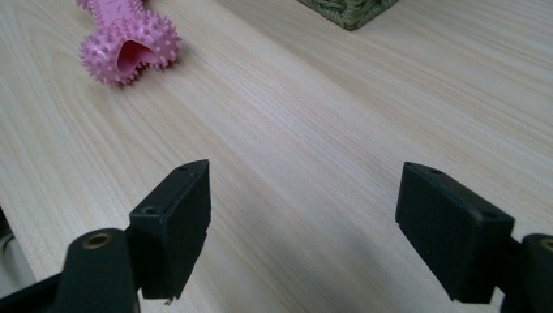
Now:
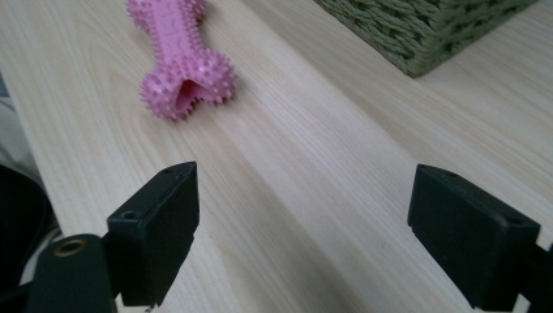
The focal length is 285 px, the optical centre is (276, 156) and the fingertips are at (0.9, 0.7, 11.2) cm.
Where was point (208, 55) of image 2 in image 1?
[147, 16]
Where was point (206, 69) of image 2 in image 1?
[146, 28]
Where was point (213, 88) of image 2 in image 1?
[155, 46]
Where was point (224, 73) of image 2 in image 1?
[165, 32]
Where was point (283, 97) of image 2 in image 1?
[228, 57]
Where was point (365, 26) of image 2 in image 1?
out of view
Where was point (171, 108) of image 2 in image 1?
[113, 69]
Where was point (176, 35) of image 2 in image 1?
[116, 3]
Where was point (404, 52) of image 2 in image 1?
[338, 6]
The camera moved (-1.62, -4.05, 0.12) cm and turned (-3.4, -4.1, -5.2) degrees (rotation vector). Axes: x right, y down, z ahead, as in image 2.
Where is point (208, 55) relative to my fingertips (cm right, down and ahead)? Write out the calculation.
In image 1: (147, 16)
Lens distortion: small
Without the rotation = (147, 16) rotated by (3.4, 4.1, 5.2) degrees = (181, -12)
Shift in y = -12 − 55 = -67 px
Pixels from centre = -12 − 156 = -168 px
Depth = (focal length × move down − pixels from centre × move ahead) / shift = (285 × (-4.05) − (-168) × 0.12) / (-67) = (-1154.25 − (-20.16)) / (-67) = -1134.09 / (-67) = 16.9 cm
Right of the camera = (x − centre x) × depth / focal length = (208 − 276) × 16.9 / 285 = -4.0 cm
Down from the camera = (y − centre y) × depth / focal length = (55 − 156) × 16.9 / 285 = -6.0 cm
Offset = (right, down, depth) − fingertips = (-4.0, -6.0, 16.9) − (0.9, 0.7, 11.2) = (-4.9, -6.7, 5.7) cm
If I closed now, would that point be between the fingertips? no
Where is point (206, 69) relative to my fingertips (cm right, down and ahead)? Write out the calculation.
In image 1: (146, 28)
Lens distortion: small
Without the rotation = (146, 28) rotated by (3.4, 4.1, 5.2) degrees = (179, 1)
Shift in y = 1 − 69 = -68 px
Pixels from centre = 1 − 156 = -155 px
Depth = (focal length × move down − pixels from centre × move ahead) / shift = (285 × (-4.05) − (-155) × 0.12) / (-68) = (-1154.25 − (-18.6)) / (-68) = -1135.65 / (-68) = 16.7 cm
Right of the camera = (x − centre x) × depth / focal length = (206 − 276) × 16.7 / 285 = -4.1 cm
Down from the camera = (y − centre y) × depth / focal length = (69 − 156) × 16.7 / 285 = -5.1 cm
Offset = (right, down, depth) − fingertips = (-4.1, -5.1, 16.7) − (0.9, 0.7, 11.2) = (-5.0, -5.8, 5.5) cm
If I closed now, would that point be between the fingertips? no
